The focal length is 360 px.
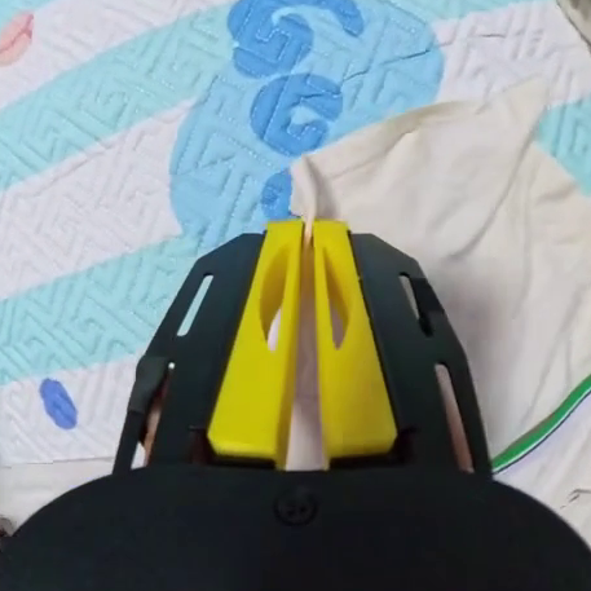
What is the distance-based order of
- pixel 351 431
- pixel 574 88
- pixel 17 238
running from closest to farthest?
1. pixel 351 431
2. pixel 574 88
3. pixel 17 238

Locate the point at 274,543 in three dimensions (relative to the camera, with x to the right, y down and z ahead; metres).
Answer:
(-0.003, 0.036, 0.047)

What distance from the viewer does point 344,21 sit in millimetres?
179

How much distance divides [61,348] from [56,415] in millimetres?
53

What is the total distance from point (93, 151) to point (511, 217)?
0.258 meters

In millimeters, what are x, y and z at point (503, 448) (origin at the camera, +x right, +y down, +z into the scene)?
(124, 97, 194)

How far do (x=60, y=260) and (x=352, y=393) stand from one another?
0.727ft

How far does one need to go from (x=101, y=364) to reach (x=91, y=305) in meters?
0.038

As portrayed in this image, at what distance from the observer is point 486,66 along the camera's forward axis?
0.567 feet

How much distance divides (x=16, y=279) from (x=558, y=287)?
35.3cm

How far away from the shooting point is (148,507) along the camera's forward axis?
50 mm

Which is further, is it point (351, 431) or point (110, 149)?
point (110, 149)

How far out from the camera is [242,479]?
0.179ft

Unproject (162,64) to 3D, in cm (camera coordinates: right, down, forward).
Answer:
(-8.7, -14.3, 19.1)

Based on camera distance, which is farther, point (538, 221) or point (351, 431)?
point (538, 221)

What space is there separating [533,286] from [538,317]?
0.018m

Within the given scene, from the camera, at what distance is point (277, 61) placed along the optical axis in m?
0.186

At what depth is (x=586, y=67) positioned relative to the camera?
6.34 inches

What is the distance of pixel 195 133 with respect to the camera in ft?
0.644

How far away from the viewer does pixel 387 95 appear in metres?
0.184

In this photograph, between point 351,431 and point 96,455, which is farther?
point 96,455

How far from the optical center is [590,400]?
0.600 ft

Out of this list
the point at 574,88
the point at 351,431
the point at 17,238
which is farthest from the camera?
the point at 17,238
